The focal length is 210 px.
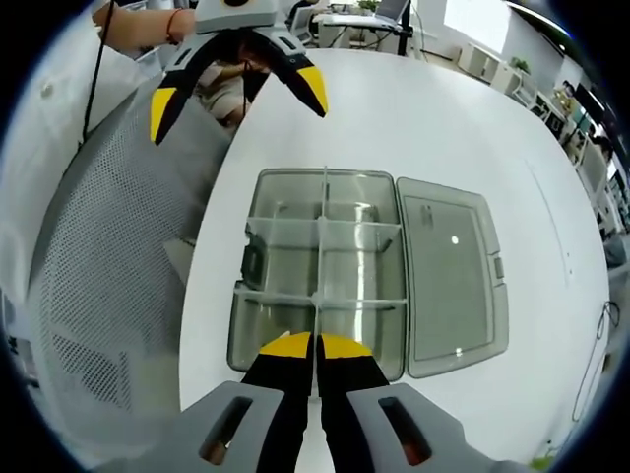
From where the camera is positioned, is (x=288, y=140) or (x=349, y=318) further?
(x=288, y=140)

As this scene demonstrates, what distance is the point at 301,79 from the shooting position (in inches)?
5.15

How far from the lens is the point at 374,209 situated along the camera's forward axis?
20.0 cm

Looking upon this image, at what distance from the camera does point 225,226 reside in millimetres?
207

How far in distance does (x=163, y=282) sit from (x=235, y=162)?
0.173 meters

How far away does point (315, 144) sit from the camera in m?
0.249

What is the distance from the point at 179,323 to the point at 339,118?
34.2 centimetres

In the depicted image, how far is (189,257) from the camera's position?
0.213 metres

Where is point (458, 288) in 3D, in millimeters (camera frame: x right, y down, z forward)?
(123, 41, 147)

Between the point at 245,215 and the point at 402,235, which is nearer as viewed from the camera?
the point at 402,235

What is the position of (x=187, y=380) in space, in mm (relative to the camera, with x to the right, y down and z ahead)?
(-127, 139, 142)

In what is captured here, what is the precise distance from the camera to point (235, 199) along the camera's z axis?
220 mm

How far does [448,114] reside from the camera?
28.6cm

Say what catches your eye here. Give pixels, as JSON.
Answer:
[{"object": "open clear plastic box", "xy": [282, 262]}, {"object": "thin clear divider", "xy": [325, 255]}]

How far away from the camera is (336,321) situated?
0.164 metres

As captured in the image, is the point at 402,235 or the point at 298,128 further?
the point at 298,128

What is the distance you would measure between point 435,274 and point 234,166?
0.256 meters

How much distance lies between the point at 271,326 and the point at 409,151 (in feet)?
0.868
